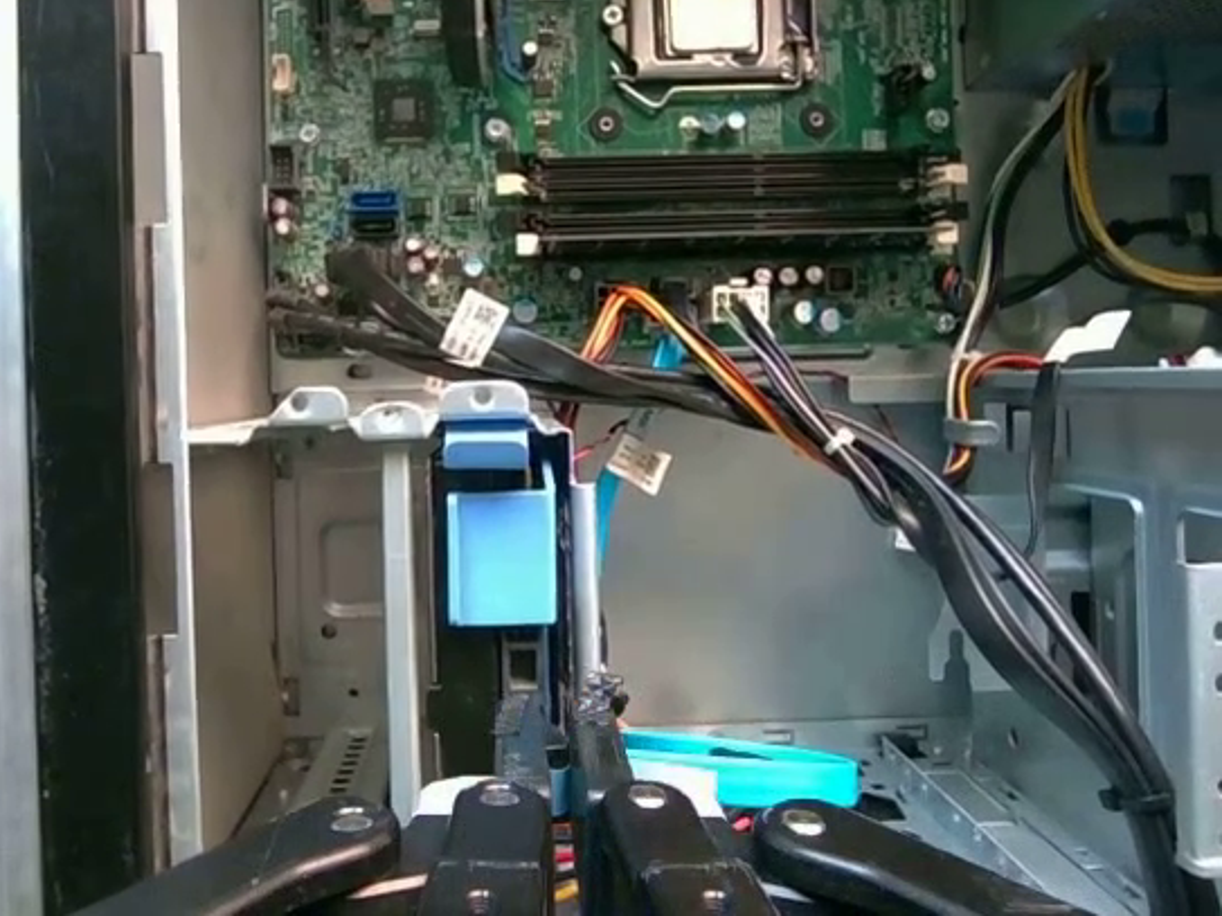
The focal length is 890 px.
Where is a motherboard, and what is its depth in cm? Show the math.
Pixel: (574, 66)
Edge pixels: (266, 94), (953, 94)
Size in pixels = 953 - 266 = 687 px
Actual size ≈ 24.3 cm
Distance from the camera = focal length * actual size / size in pixels = 890 * 24.3 / 687 = 31.5 cm
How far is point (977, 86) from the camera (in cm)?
32.0
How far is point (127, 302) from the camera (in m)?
0.157
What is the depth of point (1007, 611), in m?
0.216
